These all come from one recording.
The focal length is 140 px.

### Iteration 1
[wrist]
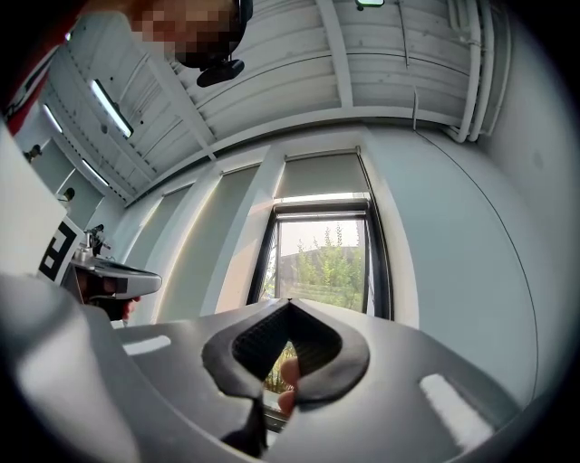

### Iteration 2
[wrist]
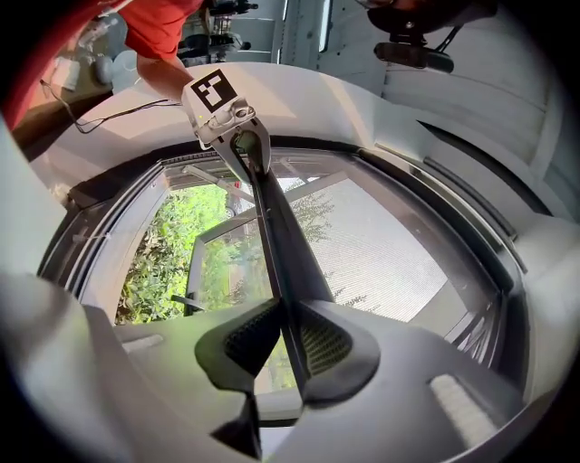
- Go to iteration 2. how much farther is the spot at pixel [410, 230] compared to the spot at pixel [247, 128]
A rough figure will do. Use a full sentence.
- The depth of the spot at pixel [410, 230] exceeds that of the spot at pixel [247, 128] by 15 centimeters.
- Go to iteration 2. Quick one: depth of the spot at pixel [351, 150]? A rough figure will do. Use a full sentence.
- Along the camera's viewing axis, the spot at pixel [351, 150] is 51 centimeters out.
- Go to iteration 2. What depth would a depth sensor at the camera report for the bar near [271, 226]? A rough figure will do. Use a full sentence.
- From the lens, the bar near [271, 226] is about 15 centimeters away.
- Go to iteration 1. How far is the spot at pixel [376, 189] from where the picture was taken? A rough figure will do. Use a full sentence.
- Seen from the camera, the spot at pixel [376, 189] lies at a depth of 80 centimeters.
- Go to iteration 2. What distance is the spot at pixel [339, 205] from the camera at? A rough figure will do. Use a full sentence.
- The camera sees the spot at pixel [339, 205] at a depth of 49 centimeters.
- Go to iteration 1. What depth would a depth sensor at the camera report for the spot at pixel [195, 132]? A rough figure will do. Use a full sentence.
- The range from the camera to the spot at pixel [195, 132] is 129 centimeters.
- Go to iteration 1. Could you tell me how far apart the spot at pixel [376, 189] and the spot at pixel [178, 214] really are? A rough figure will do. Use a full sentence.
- The direct distance between the spot at pixel [376, 189] and the spot at pixel [178, 214] works out to 178 centimeters.
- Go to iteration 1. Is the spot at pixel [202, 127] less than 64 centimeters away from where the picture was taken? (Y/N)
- N
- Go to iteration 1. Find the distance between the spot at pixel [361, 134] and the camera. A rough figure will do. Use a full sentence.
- Looking through the camera, the spot at pixel [361, 134] is about 99 centimeters away.
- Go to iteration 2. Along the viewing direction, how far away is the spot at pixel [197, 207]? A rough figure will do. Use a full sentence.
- From where the picture was taken, the spot at pixel [197, 207] is about 78 centimeters away.
